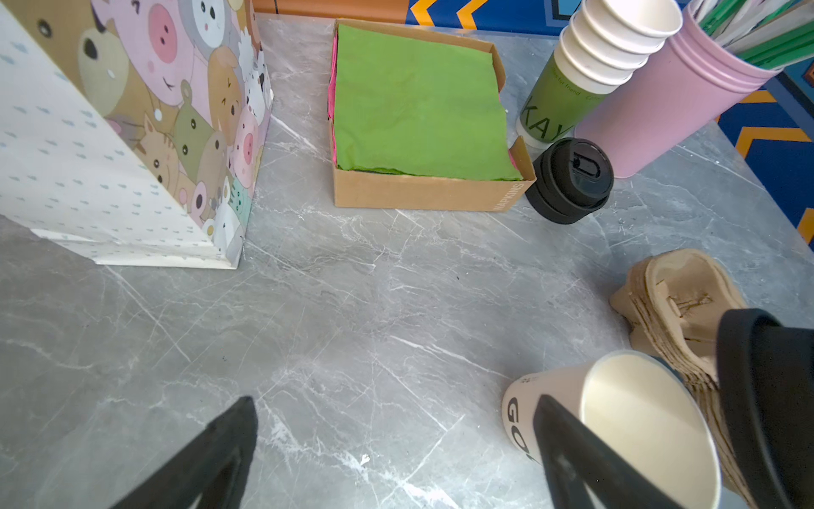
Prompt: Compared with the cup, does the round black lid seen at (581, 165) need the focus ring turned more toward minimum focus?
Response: no

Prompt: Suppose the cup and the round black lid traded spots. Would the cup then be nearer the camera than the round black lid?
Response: no

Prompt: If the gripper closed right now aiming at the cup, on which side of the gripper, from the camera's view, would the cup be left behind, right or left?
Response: right

